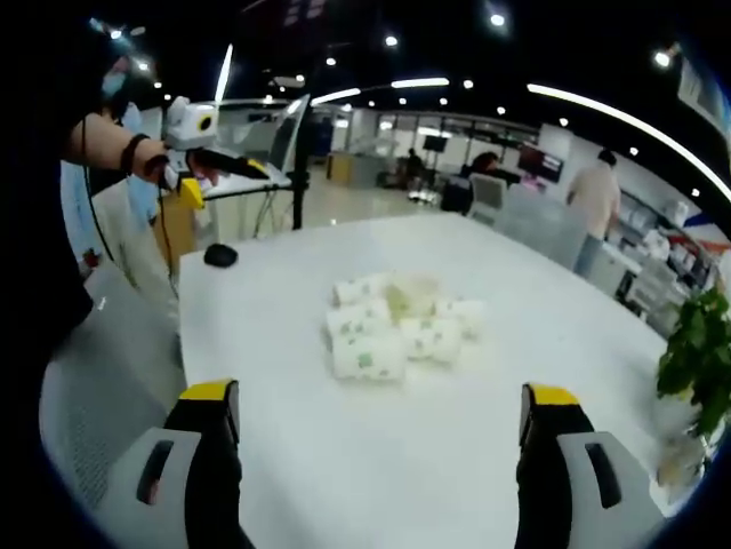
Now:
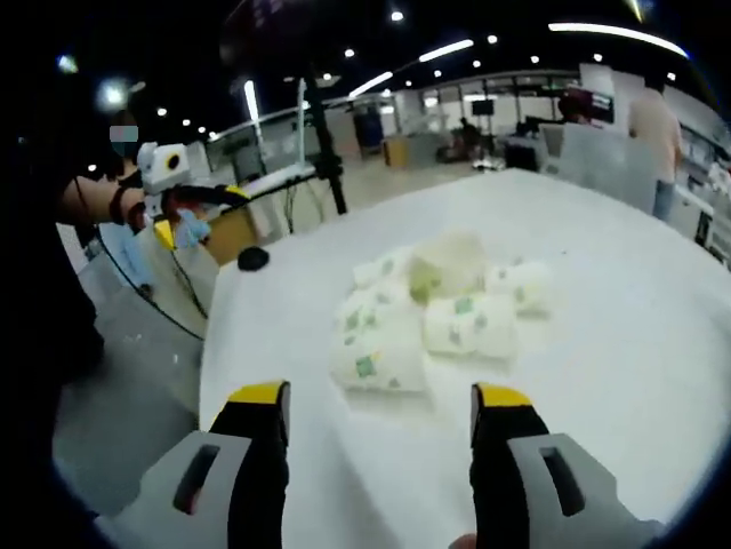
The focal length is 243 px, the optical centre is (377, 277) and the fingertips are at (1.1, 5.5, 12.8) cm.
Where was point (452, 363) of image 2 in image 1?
[411, 363]
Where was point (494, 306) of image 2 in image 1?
[447, 327]
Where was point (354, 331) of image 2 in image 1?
[350, 335]
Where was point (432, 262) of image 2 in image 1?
[405, 292]
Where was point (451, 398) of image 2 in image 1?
[414, 385]
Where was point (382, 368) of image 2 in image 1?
[375, 362]
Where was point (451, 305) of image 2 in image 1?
[418, 324]
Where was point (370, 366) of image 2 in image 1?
[370, 360]
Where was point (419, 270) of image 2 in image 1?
[395, 296]
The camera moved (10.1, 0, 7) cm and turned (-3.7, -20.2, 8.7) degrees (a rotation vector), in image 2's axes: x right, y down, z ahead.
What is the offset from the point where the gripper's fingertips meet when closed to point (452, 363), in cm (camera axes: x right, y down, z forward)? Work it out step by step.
Match in image 1: (411, 363)
Lens distortion: small
Corrected for the turn = (411, 363) rotated by (3.7, 20.2, -8.7) degrees = (519, 342)
Shift in x = 519 - 452 = 67 px
Pixels from centre = 519 - 377 = 142 px
Depth = (focal length * move right - pixels from centre * move ahead) / shift = (243 * 10.1 - 142 * 7) / 67 = (2454.3 - 994) / 67 = 1460.3 / 67 = 21.8 cm
Right of the camera ≈ 7.3 cm
Down from the camera ≈ 8.3 cm
From the fingertips = (right, down, depth) - fingertips = (7.3, 8.3, 21.8) - (1.1, 5.5, 12.8) = (6.2, 2.8, 9.0) cm
Would closing now pinch that exact spot? no
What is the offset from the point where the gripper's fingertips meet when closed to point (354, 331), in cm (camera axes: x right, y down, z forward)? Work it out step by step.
Match in image 1: (350, 335)
Lens distortion: small
Corrected for the turn = (350, 335) rotated by (3.7, 20.2, -8.7) degrees = (445, 317)
Shift in x = 445 - 354 = 91 px
Pixels from centre = 445 - 377 = 68 px
Depth = (focal length * move right - pixels from centre * move ahead) / shift = (243 * 10.1 - 68 * 7) / 91 = (2454.3 - 476) / 91 = 1978.3 / 91 = 21.7 cm
Right of the camera = (x - centre x) * depth / focal length = (354 - 377) * 21.7 / 243 = -2.1 cm
Down from the camera = (y - centre y) * depth / focal length = (331 - 277) * 21.7 / 243 = 4.8 cm
From the fingertips = (right, down, depth) - fingertips = (-2.1, 4.8, 21.7) - (1.1, 5.5, 12.8) = (-3.2, -0.7, 8.9) cm
Would closing now pinch that exact spot? no
